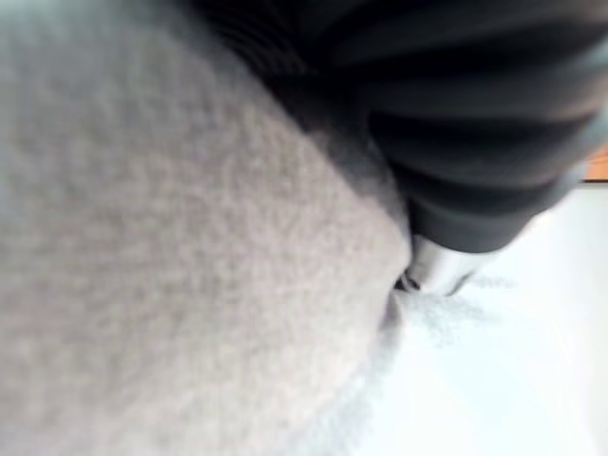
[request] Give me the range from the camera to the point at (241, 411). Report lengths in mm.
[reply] 50
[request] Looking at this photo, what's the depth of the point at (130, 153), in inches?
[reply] 2.9
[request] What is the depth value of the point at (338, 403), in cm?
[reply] 6.8
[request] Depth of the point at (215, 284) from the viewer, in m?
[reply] 0.089
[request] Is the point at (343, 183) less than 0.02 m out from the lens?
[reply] no
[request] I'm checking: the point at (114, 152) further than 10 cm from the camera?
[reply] no
